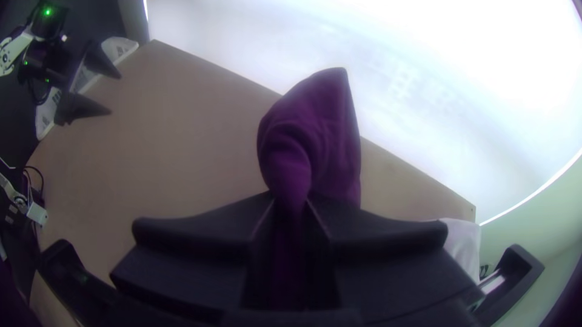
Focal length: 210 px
Kindly provide the distance between the spot at (x=174, y=17) and the spot at (x=169, y=126). Report lengths in centimeters.

64.2 cm

In this image, which is closer: the spot at (x=174, y=17) or the spot at (x=391, y=115)?

the spot at (x=391, y=115)

Can you tell how far the spot at (x=169, y=126) is from the camera? Report lengths in centimeters.

40.1 cm

Estimate the distance that separates the spot at (x=167, y=208) and the spot at (x=264, y=46). Report lengths in centimeters.

54.7 cm

